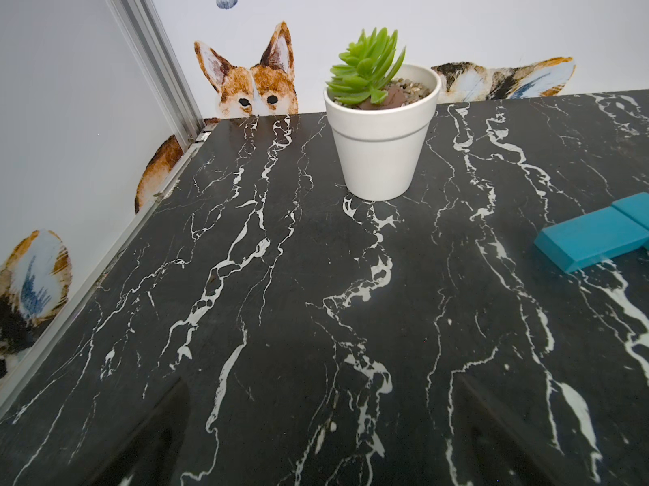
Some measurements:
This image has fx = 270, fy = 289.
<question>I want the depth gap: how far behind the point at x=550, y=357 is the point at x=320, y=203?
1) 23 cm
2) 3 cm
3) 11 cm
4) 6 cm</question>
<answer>3</answer>
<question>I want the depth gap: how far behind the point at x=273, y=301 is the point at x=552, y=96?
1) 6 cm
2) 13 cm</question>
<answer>2</answer>
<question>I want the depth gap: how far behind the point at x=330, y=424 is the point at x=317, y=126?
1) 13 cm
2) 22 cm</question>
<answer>2</answer>
